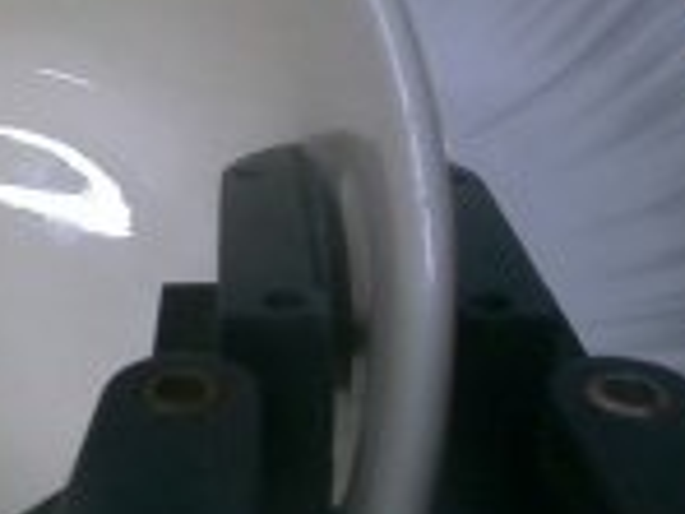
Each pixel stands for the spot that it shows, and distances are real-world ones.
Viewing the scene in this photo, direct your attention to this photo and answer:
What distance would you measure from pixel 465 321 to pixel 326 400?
12 mm

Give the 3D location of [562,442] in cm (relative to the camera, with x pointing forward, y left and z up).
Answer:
(6.9, -1.4, -1.2)

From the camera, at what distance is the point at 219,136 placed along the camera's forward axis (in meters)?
0.116

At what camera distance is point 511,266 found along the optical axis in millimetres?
82

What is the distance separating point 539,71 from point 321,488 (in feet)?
0.246

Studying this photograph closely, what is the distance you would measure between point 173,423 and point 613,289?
7.6 cm

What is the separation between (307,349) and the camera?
74 mm

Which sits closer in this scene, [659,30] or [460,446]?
[460,446]

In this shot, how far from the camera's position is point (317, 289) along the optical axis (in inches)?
3.02

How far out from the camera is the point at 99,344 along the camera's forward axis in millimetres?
123

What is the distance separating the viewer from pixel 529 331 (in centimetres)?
7.6

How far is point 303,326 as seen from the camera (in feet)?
0.242

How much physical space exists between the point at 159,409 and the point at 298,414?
12 millimetres

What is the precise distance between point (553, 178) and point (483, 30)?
0.022 metres

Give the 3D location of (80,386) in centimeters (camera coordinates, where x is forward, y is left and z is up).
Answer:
(12.2, 3.2, -1.6)

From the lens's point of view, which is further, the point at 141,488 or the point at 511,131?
the point at 511,131

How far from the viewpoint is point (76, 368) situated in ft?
0.403

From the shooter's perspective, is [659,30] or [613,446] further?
[659,30]

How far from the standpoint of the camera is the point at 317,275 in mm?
79

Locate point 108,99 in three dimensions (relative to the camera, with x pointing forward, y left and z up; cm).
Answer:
(12.4, 3.0, 2.0)
